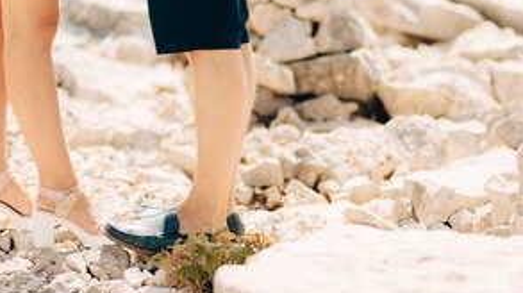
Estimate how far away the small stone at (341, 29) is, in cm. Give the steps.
Edge pixels: (314, 35), (375, 35)
Real span ≈ 29.6 cm
Span in the image = 375 − 314 = 61 px
Focal length ≈ 1310 px
Depth = focal length × real span / span in the image = 1310 × 29.6 / 61 = 635.7 cm
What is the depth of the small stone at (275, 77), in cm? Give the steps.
Edge pixels: (255, 55), (295, 93)
Real span ≈ 27.1 cm
Span in the image = √((295 − 255)² + (93 − 55)²) = 55 px
Depth = focal length × real span / span in the image = 1310 × 27.1 / 55 = 645.5 cm
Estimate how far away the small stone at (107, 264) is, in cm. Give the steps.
Edge pixels: (88, 262), (132, 261)
Real span ≈ 14.5 cm
Span in the image = √((132 − 88)² + (262 − 261)²) = 44 px
Depth = focal length × real span / span in the image = 1310 × 14.5 / 44 = 431.7 cm
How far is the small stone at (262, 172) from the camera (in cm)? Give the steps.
Edge pixels: (241, 172), (283, 172)
Real span ≈ 17.1 cm
Span in the image = 283 − 241 = 42 px
Depth = focal length × real span / span in the image = 1310 × 17.1 / 42 = 533.4 cm
